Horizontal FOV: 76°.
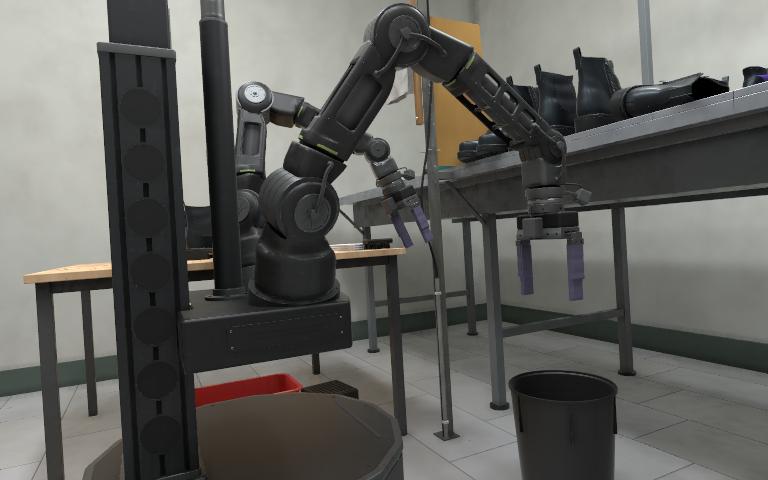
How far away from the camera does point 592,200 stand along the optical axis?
1.325 metres

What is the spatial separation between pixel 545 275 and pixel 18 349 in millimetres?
2839

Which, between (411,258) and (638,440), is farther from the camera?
(411,258)

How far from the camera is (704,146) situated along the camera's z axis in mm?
1055

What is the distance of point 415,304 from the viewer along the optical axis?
3257 mm

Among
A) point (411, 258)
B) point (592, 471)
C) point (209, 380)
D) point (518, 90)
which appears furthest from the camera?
point (411, 258)

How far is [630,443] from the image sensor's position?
1411 mm

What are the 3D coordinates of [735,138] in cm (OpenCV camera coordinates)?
(72.0, -20.8, 99.9)

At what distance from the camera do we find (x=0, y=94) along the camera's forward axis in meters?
2.295

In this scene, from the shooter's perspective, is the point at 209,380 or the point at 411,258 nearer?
the point at 209,380

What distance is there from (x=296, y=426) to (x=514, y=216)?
1877mm

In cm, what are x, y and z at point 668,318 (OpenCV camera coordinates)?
(135.7, 37.5, 233.0)

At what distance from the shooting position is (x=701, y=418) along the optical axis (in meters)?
1.557

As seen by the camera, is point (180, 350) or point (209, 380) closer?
point (180, 350)

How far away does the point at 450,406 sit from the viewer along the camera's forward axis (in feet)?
5.030

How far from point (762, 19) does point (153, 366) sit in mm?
2420

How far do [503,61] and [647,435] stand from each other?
253.6cm

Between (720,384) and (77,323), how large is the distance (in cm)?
285.5

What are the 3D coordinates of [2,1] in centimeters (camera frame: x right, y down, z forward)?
(-180.1, -112.6, 230.6)

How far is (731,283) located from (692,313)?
227mm

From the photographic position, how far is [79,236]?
2.423 m

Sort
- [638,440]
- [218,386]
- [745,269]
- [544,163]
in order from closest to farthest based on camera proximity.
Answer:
[544,163], [638,440], [218,386], [745,269]

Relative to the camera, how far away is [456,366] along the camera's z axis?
91.71 inches
